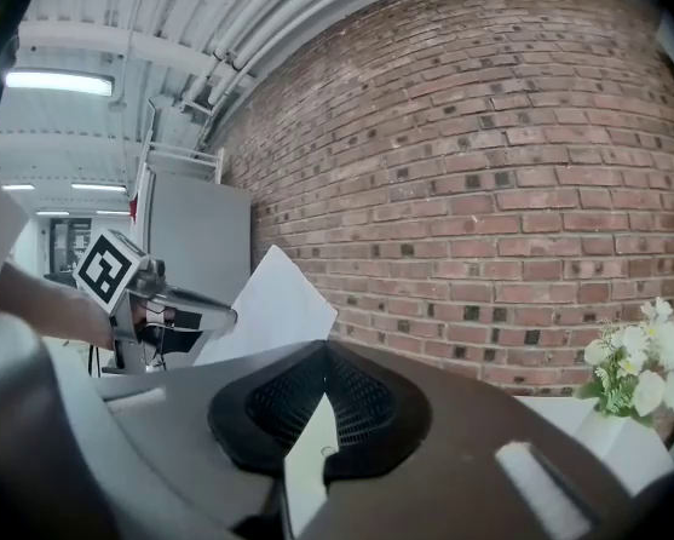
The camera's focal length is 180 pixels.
- closer to viewer the point at <340, 141> vs the paper located at <272, 304>: The paper located at <272, 304>
- the point at <281, 164> depth: 0.84m
- real distance the point at <289, 212> to the paper located at <272, 304>: 0.67m
- the point at <445, 343> distance from viewpoint: 0.48m
